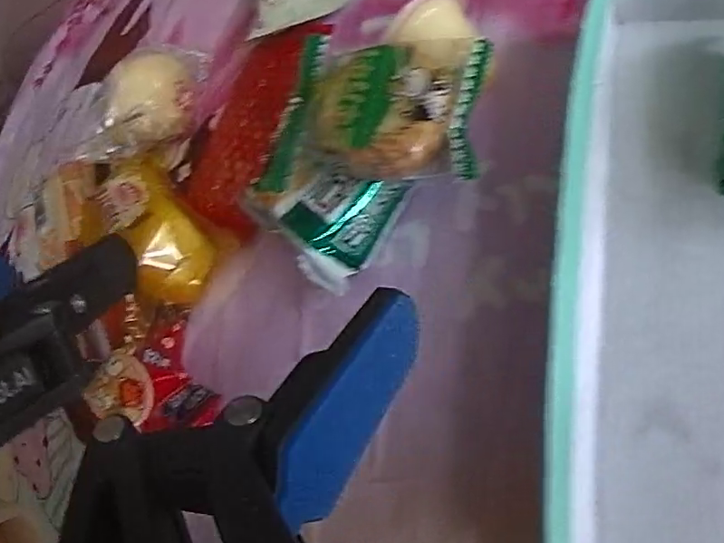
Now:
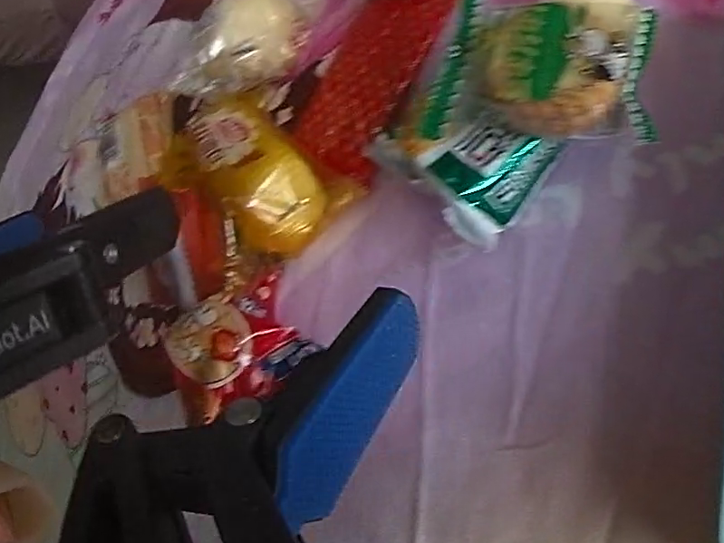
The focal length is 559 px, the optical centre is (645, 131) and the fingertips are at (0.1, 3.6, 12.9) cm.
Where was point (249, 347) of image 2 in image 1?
[151, 394]
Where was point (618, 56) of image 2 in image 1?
[437, 94]
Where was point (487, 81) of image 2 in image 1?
[317, 131]
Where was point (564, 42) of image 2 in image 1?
[390, 84]
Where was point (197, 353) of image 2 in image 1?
[109, 401]
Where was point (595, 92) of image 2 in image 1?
[414, 133]
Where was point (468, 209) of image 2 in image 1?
[317, 256]
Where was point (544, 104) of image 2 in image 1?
[365, 151]
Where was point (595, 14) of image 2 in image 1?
[423, 52]
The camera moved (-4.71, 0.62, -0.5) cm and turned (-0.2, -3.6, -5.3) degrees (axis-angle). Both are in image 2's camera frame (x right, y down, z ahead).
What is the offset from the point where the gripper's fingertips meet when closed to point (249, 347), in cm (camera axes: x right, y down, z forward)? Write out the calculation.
Same point in image 1: (151, 394)
Lens distortion: too large to triangulate
Depth by eye ≈ 13.8 cm
Right of the camera ≈ -12.9 cm
Down from the camera ≈ 7.0 cm
From the fingertips = (right, down, depth) - fingertips = (-12.9, 7.0, 13.8) - (0.1, 3.6, 12.9) = (-13.0, 3.4, 0.9) cm
Is that point where the fingertips would close? no
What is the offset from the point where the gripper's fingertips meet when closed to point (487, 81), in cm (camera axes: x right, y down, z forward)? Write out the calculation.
Same point in image 1: (317, 131)
Lens distortion: too large to triangulate
Depth by eye ≈ 17.5 cm
Right of the camera ≈ -5.1 cm
Down from the camera ≈ -1.6 cm
From the fingertips = (right, down, depth) - fingertips = (-5.1, -1.6, 17.5) - (0.1, 3.6, 12.9) = (-5.2, -5.2, 4.6) cm
Is that point where the fingertips would close? no
